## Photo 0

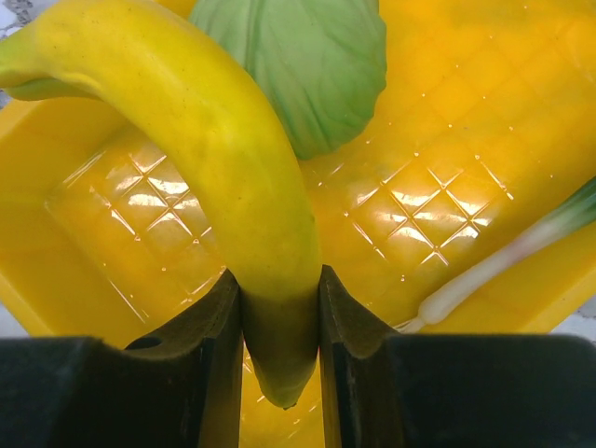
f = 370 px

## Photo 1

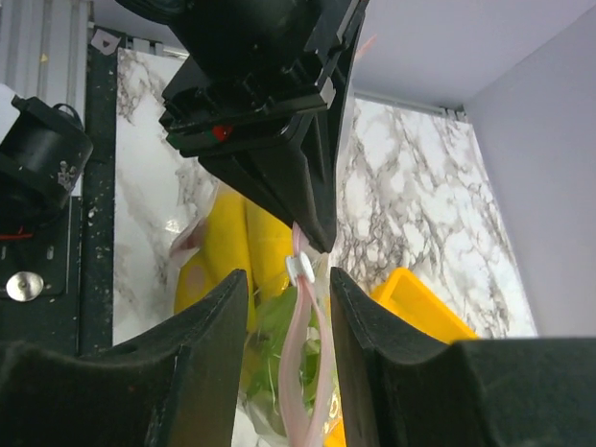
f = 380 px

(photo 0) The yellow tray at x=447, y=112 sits 22.3 centimetres from the camera.
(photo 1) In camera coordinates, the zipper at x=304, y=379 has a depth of 18.0 centimetres.
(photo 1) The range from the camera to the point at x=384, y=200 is 62.9 centimetres.
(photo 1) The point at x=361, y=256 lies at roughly 57.1 centimetres from the camera.
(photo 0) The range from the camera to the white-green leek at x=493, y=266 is 20.5 centimetres.
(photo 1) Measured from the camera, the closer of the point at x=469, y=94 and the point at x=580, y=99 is the point at x=580, y=99.
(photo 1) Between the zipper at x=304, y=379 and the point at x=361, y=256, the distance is 40.2 centimetres.
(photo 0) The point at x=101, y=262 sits 23.0 centimetres from the camera.
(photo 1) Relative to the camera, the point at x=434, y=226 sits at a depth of 66.4 centimetres.
